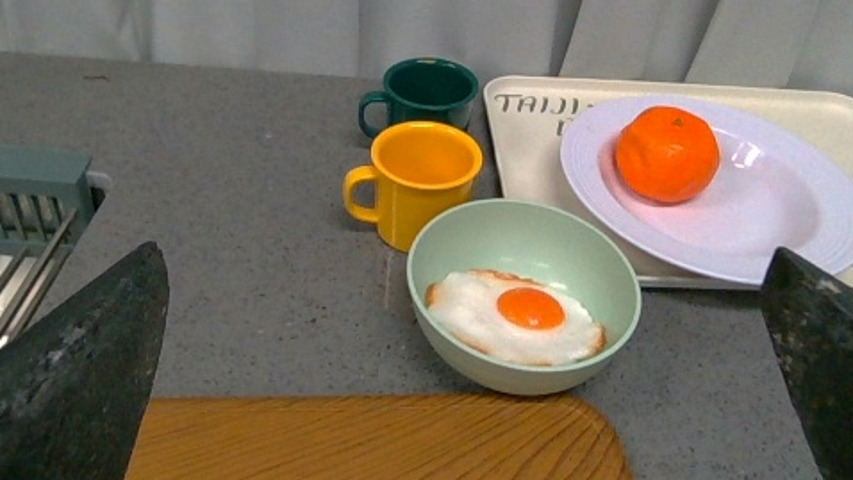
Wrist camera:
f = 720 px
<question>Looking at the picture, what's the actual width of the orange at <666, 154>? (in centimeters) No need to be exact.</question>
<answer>around 7 centimeters</answer>
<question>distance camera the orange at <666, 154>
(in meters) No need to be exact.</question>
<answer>around 0.52 meters</answer>
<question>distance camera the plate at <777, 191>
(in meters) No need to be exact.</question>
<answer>around 0.58 meters</answer>
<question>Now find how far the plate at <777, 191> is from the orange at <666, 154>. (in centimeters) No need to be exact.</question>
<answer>around 13 centimeters</answer>
